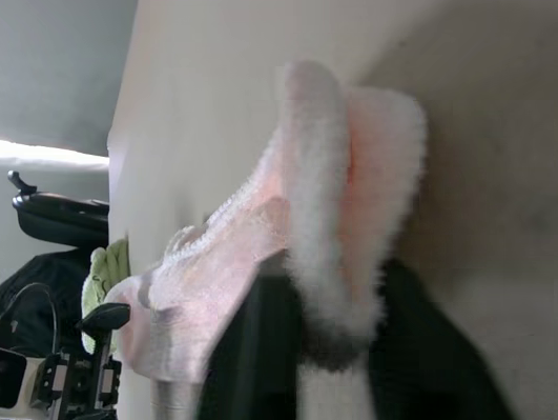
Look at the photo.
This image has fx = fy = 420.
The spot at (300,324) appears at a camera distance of 67 millimeters.
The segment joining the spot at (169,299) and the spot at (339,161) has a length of 210 millimeters.
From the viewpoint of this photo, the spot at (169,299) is 259 millimeters away.
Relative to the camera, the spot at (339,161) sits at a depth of 76 millimeters.
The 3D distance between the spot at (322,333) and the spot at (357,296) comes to 9 millimeters.
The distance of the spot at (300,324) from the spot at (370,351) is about 13 millimeters.
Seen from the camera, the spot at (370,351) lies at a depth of 69 millimeters.
